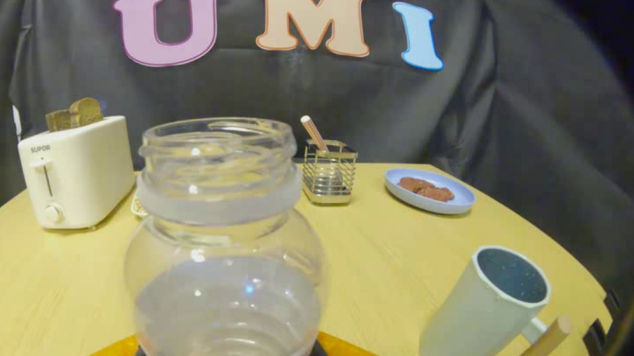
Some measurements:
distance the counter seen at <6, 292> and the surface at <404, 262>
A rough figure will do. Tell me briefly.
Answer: Straight line: 468 millimeters.
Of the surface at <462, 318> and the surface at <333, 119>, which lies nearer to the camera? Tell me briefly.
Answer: The surface at <462, 318> is the nearer one.
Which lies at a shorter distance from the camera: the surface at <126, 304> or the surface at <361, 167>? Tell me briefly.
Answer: Going with the surface at <126, 304>.
